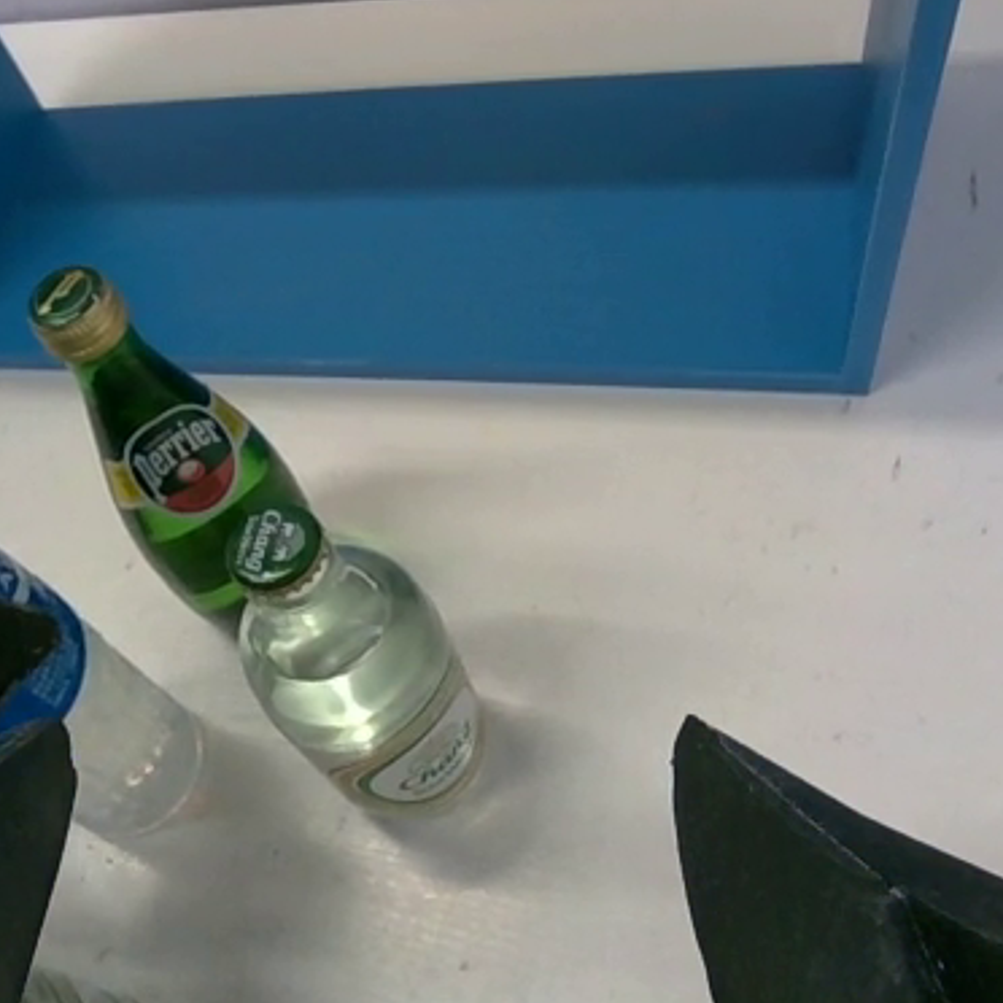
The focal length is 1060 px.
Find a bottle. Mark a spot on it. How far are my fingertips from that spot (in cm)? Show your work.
Where the fingertips would meet: pixel (366, 751), depth ~ 14.9 cm
Bottle: pixel (187, 465), depth ~ 36.6 cm
Forward = object depth - fingertip depth = 36.6 - 14.9 = 21.7 cm
Right of the fingertips ~ -7.0 cm
Down from the fingertips ~ -7.2 cm
Distance = sqrt(forward**2 + right**2 + down**2) = sqrt(21.7**2 + (-7.0)**2 + (-7.2)**2) = 23.9 cm
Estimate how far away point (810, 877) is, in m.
0.096
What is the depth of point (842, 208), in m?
0.487
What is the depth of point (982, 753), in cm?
37.7
